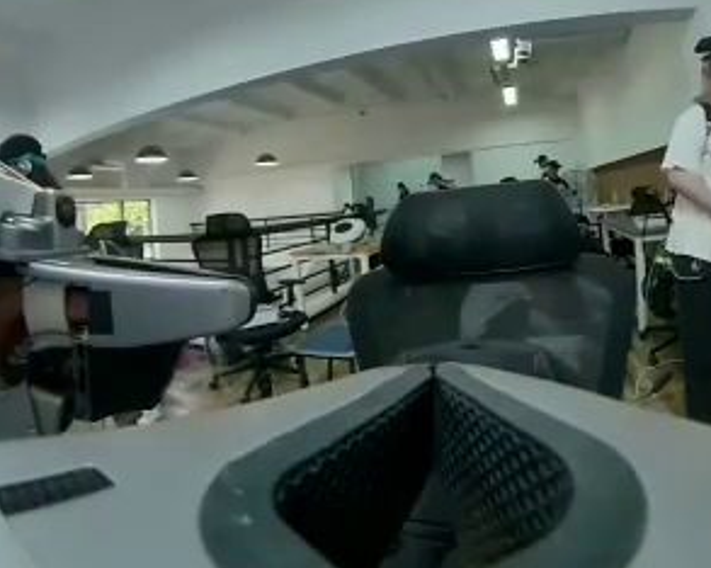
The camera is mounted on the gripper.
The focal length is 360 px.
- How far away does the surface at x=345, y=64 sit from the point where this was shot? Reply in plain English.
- In this image, the depth of the surface at x=345, y=64 is roughly 235 cm.
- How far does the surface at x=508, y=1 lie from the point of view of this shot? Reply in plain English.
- Seen from the camera, the surface at x=508, y=1 lies at a depth of 164 cm.
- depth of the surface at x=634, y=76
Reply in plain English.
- The distance from the camera to the surface at x=634, y=76 is 276 cm.
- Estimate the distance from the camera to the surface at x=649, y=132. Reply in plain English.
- Looking through the camera, the surface at x=649, y=132 is about 271 cm away.
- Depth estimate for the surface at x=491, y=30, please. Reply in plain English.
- The image puts the surface at x=491, y=30 at a depth of 177 cm.
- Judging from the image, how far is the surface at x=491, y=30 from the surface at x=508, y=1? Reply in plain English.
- The real-world distance between the surface at x=491, y=30 and the surface at x=508, y=1 is approximately 22 cm.
